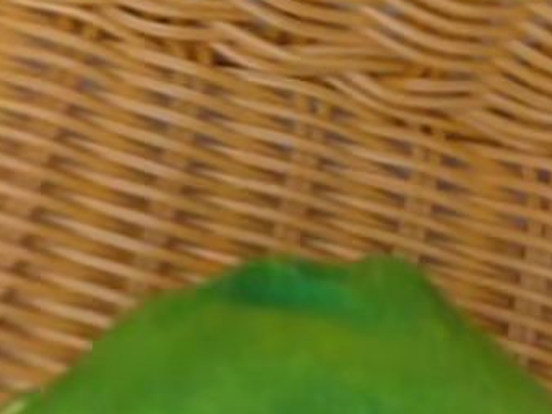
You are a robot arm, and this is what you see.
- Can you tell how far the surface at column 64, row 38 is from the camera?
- About 0.185 m.
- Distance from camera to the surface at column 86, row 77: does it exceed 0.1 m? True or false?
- True.
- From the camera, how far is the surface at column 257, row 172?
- About 0.187 m.
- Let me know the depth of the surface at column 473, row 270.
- About 0.190 m.
